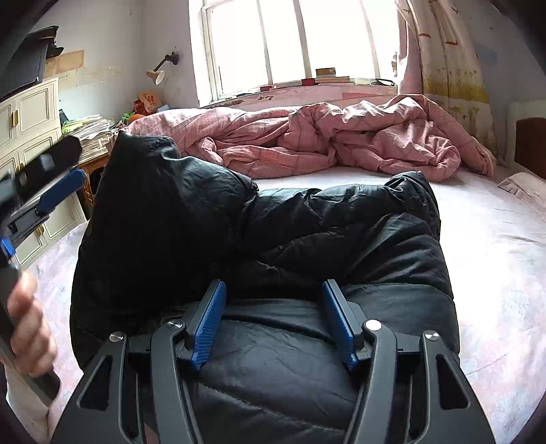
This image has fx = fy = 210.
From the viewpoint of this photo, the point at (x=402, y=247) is 4.3 inches away.
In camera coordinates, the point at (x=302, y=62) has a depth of 41.0 inches.
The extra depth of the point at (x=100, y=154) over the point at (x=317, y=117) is 10.0 inches.
